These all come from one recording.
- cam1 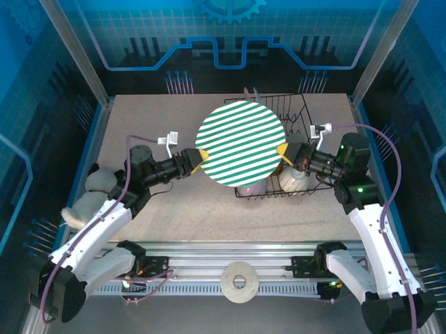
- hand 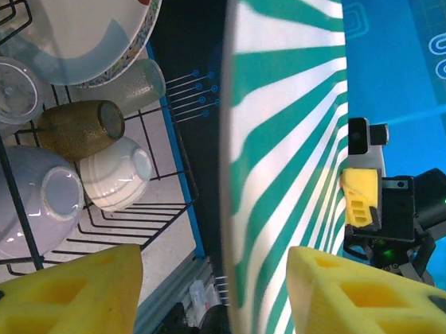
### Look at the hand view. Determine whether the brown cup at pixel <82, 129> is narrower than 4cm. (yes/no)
No

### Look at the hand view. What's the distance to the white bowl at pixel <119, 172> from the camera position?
40.9cm

